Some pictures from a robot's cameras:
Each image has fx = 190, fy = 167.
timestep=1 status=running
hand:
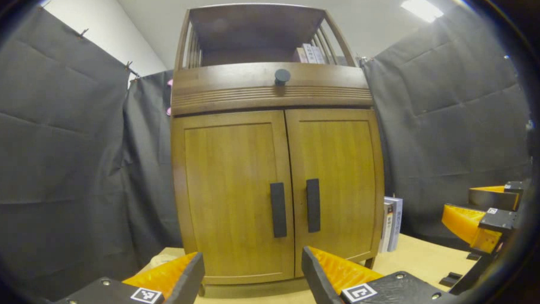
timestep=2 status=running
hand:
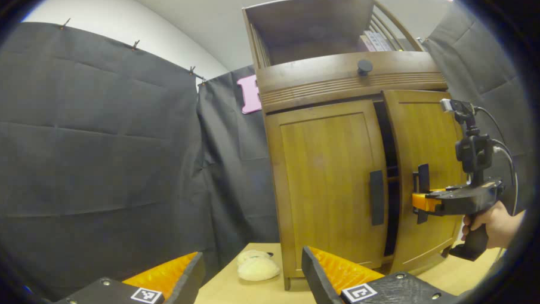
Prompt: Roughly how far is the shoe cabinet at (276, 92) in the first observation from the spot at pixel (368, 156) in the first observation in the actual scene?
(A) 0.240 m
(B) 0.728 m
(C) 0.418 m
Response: A

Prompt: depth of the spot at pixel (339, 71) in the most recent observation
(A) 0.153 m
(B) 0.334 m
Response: B

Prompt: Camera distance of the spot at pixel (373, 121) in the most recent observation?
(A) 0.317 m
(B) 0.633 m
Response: A

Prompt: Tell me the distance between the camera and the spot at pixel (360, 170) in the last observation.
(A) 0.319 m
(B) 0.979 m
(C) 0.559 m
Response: A

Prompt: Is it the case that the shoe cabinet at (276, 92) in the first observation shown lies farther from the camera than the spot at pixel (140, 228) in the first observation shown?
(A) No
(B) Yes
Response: A

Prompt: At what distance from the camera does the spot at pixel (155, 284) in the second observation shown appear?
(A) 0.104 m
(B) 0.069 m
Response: B

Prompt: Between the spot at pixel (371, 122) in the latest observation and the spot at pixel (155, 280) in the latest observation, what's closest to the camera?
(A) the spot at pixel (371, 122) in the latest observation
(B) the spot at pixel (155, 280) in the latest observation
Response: B

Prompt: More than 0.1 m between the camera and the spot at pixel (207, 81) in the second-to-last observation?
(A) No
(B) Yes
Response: B

